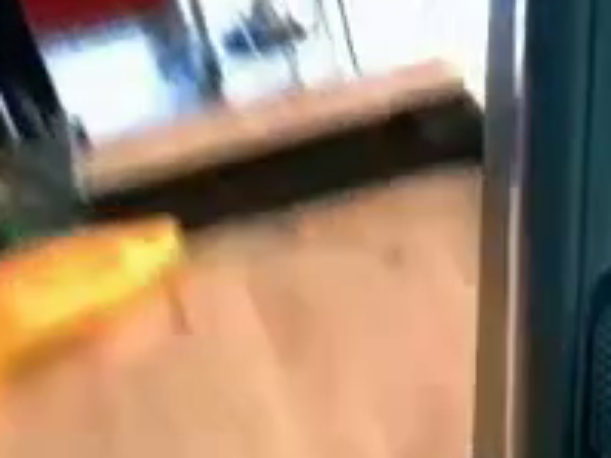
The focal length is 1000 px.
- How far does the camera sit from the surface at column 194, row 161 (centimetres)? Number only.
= 78.3
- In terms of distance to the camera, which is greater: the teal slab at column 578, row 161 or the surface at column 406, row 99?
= surface at column 406, row 99
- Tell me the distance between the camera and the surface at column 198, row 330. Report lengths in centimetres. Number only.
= 63.7
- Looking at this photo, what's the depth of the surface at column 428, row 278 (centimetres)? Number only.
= 63.8
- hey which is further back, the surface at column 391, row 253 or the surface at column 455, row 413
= surface at column 391, row 253
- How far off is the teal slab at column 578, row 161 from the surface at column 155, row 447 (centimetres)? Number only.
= 51.6
